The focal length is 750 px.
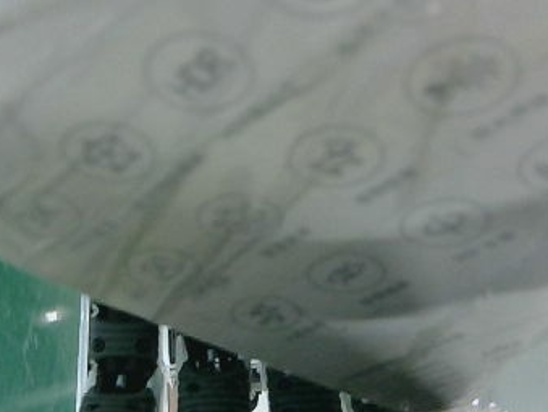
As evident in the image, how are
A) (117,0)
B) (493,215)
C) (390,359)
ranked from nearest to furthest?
(117,0)
(493,215)
(390,359)

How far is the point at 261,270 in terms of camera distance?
0.097m

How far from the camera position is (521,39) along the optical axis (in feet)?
0.233

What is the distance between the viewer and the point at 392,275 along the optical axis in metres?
0.097

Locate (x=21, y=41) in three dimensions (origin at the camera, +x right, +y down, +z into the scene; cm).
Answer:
(-2.4, -1.6, 7.0)

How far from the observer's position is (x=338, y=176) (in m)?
0.084

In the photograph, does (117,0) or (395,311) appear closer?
(117,0)

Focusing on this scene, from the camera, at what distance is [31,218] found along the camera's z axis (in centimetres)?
8.8

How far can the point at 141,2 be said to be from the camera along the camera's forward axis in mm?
68

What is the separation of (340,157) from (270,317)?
0.105 ft

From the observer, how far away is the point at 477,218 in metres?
0.089

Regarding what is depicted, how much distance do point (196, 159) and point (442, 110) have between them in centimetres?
2.6

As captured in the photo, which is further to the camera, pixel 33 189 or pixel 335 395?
pixel 335 395

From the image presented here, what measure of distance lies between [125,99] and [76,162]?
11mm

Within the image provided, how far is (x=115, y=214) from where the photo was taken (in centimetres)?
8.8

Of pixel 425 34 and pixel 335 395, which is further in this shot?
pixel 335 395

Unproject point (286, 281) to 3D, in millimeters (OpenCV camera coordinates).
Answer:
(2, 10, 98)

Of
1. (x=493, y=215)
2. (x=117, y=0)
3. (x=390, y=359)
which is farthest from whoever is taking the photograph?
(x=390, y=359)

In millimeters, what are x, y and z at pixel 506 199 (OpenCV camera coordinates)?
(26, -1, 86)

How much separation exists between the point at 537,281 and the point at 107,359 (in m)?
0.081

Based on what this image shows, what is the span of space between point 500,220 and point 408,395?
0.044 m

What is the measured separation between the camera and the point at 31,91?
7.5cm

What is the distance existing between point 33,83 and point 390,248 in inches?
1.82
